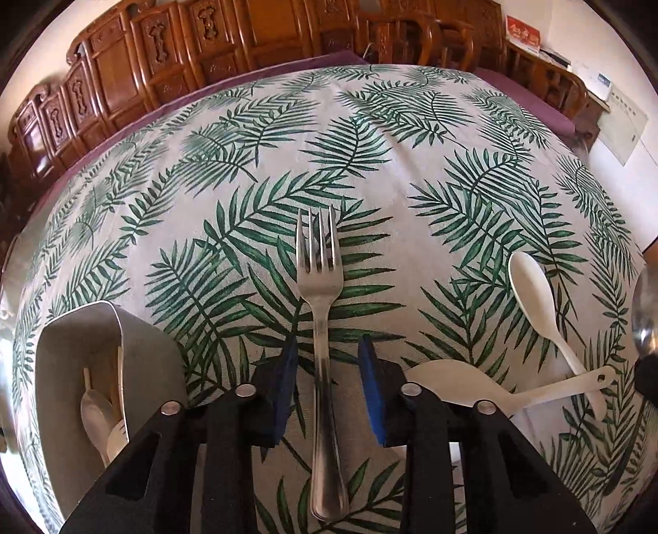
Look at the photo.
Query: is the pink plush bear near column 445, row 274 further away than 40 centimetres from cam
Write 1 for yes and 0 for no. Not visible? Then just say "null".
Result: null
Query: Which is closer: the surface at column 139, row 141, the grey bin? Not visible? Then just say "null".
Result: The grey bin.
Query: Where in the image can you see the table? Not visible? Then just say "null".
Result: column 370, row 123
